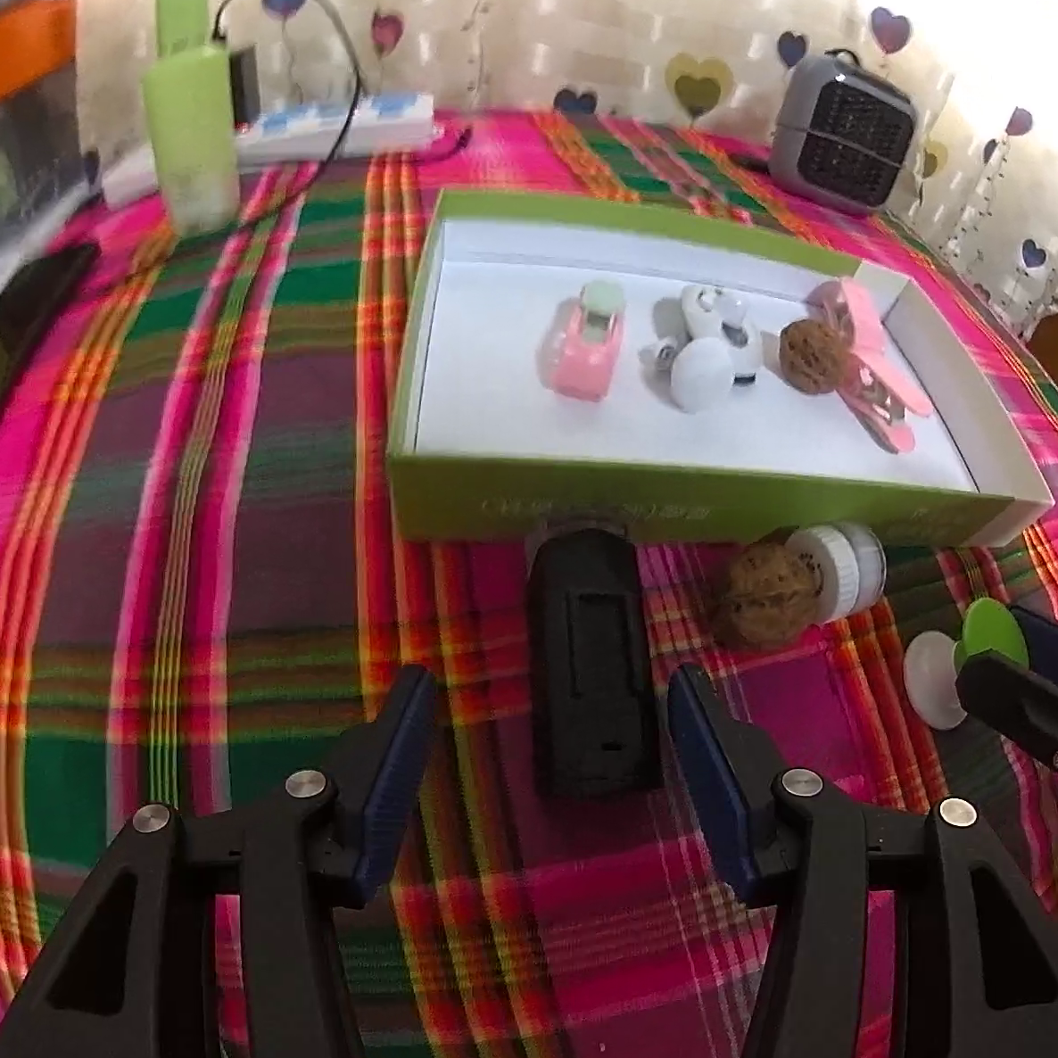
Which way should the wrist camera pan, right or left, to push the plaid cloth seen at (195, 554) out of the image soonest? Answer: right
Which side of the image centre is crowded by the plaid cloth seen at (195, 554), left or right? Answer: left
